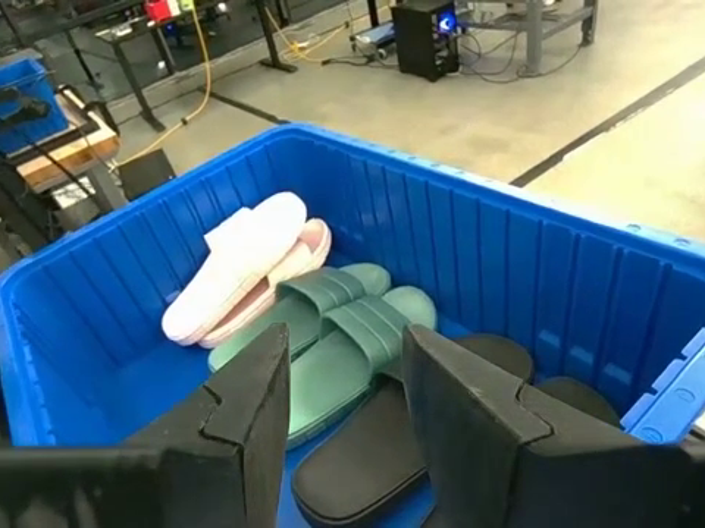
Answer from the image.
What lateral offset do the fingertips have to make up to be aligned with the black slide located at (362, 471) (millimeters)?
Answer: 32mm right
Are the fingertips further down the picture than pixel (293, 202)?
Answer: Yes
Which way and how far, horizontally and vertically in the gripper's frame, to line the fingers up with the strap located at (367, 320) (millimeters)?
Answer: 48mm right, 182mm down
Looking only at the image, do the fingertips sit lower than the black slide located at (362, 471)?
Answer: No
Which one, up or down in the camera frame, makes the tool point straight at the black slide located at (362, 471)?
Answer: Down
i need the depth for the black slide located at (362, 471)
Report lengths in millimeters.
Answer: 409mm
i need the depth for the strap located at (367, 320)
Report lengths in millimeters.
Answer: 506mm
